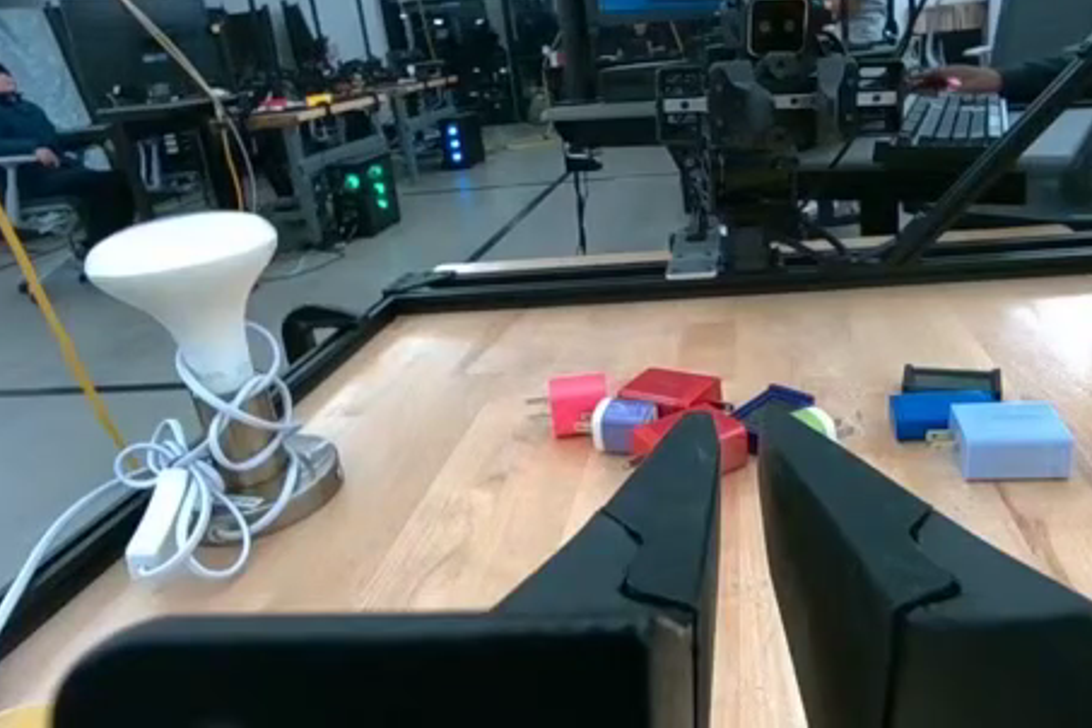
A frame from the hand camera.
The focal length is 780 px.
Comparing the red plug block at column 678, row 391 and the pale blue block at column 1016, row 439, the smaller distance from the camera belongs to the pale blue block.
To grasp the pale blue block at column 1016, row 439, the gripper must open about six centimetres.
